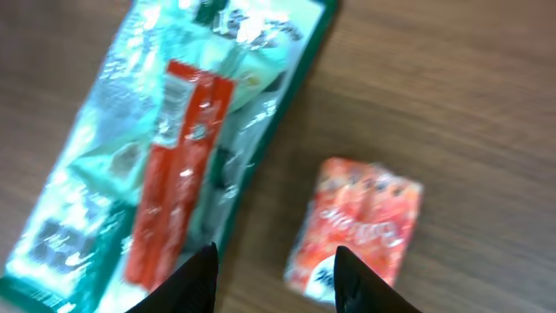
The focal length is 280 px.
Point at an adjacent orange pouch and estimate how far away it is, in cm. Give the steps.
Location: (356, 227)
Edges: (306, 217), (404, 253)
Size in pixels = √((404 - 306)² + (253 - 217)²) = 104 px
Real size ≈ 5.2 cm
Distance = focal length × real size / size in pixels = 280 × 5.2 / 104 = 14.0 cm
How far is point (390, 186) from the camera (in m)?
0.145
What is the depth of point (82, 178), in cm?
15.3
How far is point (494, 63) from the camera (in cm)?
17.1
